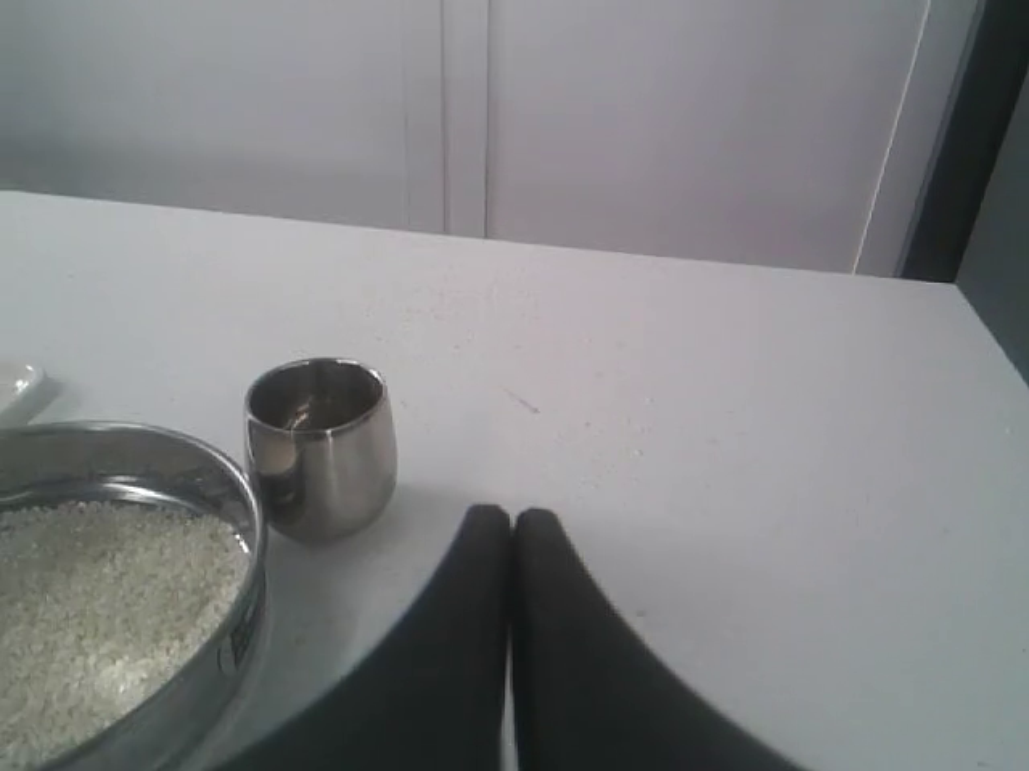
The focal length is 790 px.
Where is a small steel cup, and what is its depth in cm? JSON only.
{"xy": [322, 447], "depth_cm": 38.3}
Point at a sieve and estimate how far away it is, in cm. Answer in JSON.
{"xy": [232, 619], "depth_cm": 31.1}
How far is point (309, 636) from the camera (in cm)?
37.6
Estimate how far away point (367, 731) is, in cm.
6.6
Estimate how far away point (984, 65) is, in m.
0.84
